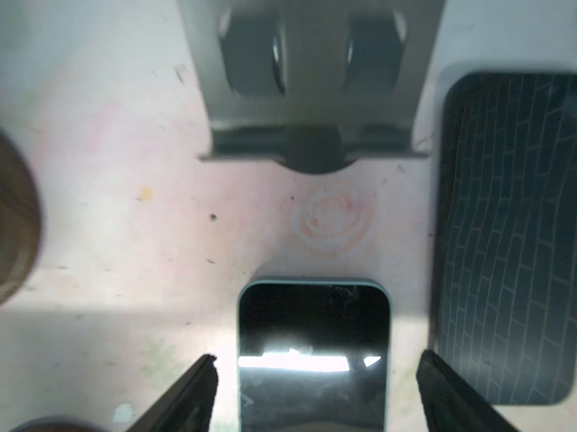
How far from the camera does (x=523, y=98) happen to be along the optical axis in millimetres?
98

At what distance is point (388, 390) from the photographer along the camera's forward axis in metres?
0.111

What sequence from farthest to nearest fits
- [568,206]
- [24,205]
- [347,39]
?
1. [24,205]
2. [568,206]
3. [347,39]

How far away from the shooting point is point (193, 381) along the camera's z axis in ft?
0.262

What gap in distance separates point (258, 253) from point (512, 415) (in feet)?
0.513

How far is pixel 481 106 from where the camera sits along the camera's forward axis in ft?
0.330

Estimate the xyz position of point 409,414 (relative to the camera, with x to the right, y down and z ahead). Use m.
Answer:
(0.064, 0.099, 0.119)

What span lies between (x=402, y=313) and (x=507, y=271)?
0.052 m

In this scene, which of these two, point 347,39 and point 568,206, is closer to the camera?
point 347,39

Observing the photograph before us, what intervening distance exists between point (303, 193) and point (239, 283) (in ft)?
0.171

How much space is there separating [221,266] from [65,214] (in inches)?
3.02

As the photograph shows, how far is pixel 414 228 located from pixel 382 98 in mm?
71

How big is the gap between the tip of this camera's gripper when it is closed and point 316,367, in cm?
2.5

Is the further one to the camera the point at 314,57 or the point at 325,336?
the point at 325,336

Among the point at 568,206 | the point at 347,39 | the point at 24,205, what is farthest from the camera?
the point at 24,205

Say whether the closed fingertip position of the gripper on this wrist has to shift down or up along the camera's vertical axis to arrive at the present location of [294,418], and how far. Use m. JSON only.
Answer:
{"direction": "down", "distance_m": 0.039}

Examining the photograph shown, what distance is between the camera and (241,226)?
4.77 inches

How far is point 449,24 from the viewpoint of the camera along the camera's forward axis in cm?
10.8

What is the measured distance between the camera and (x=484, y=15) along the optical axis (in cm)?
10.6

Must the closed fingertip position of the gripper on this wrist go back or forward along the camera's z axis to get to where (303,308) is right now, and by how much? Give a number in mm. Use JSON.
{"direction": "forward", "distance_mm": 19}

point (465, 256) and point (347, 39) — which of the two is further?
point (465, 256)

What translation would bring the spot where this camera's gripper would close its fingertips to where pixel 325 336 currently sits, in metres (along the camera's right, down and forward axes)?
(0.009, -0.001, 0.019)

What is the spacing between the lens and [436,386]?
0.234 ft

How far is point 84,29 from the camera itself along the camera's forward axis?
0.123 metres

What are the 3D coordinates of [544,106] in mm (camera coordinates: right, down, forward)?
(113, -45, 97)

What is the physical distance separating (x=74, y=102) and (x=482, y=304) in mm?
211

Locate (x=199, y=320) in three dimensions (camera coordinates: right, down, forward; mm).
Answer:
(-43, 49, 125)
